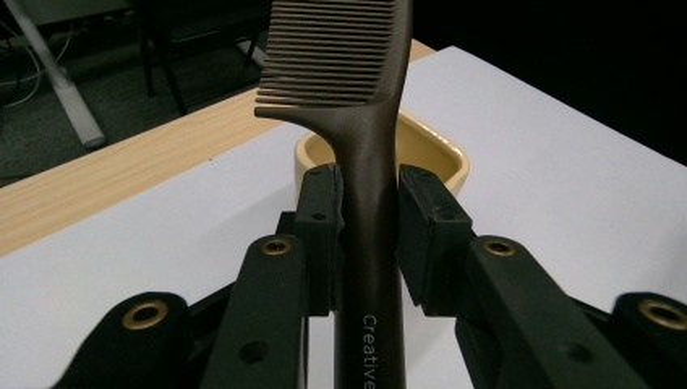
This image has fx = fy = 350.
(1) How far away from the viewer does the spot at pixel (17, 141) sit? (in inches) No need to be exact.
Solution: 45 inches or so.
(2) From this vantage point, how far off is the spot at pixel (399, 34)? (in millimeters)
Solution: Somewhere near 122 millimeters.
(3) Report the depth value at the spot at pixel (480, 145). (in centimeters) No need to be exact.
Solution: The depth is 38 centimeters.
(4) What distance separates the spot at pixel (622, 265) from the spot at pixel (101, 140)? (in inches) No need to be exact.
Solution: Just about 55 inches.
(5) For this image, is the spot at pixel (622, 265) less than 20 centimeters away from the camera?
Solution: No.
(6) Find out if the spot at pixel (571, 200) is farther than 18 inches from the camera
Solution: No.
